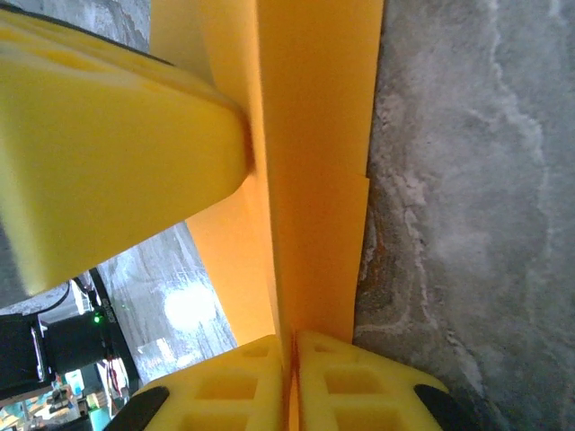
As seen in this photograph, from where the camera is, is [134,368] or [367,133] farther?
[134,368]

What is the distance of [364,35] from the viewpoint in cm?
6.4

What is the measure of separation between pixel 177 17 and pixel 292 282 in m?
0.098

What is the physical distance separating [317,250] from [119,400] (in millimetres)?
461

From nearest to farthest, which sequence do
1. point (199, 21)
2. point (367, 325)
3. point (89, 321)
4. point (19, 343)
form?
point (367, 325) → point (199, 21) → point (19, 343) → point (89, 321)

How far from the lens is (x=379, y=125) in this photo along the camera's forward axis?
68 millimetres

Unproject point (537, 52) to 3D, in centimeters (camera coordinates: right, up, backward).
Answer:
(3.3, 2.2, -4.6)

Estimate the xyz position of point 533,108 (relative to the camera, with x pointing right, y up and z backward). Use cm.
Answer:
(3.3, 1.5, -4.7)

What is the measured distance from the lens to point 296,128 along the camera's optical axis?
0.074m

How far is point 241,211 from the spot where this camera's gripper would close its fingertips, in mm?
43

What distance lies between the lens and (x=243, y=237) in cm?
11.2

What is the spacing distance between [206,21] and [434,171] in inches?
3.18

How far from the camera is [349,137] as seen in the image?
2.77 inches

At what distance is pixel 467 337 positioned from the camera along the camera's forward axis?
61 mm

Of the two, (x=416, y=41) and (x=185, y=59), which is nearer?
(x=416, y=41)

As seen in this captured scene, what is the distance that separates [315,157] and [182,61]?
0.071 m

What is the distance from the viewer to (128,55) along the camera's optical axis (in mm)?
76

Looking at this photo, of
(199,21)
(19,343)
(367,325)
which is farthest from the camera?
(19,343)

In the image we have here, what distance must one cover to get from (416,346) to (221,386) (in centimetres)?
4.0

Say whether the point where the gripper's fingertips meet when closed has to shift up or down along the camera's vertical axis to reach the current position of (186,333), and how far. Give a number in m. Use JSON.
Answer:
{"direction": "down", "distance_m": 0.030}

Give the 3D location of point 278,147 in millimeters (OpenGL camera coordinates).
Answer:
(-2, 15, -76)

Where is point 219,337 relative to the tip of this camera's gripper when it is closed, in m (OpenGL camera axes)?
(-0.032, -0.018, -0.062)

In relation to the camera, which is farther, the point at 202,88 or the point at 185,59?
the point at 185,59

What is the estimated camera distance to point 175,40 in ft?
0.397

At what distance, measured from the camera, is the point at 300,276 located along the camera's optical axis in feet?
0.271

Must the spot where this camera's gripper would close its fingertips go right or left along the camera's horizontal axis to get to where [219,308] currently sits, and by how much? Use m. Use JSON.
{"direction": "left", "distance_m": 0.030}

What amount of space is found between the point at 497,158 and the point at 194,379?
6.5 cm
